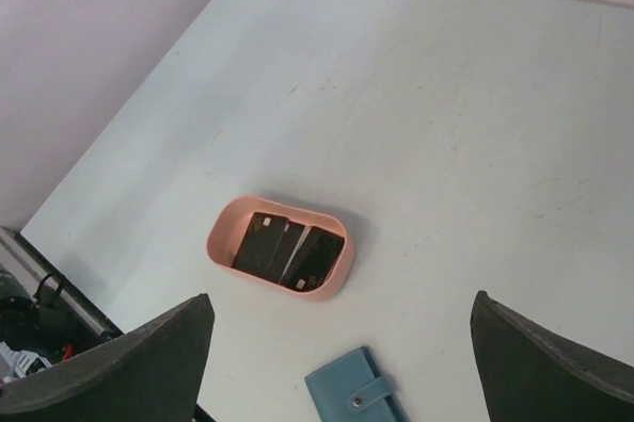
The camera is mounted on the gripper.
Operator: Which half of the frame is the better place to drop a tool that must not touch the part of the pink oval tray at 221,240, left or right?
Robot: right
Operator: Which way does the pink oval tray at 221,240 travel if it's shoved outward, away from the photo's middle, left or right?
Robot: left
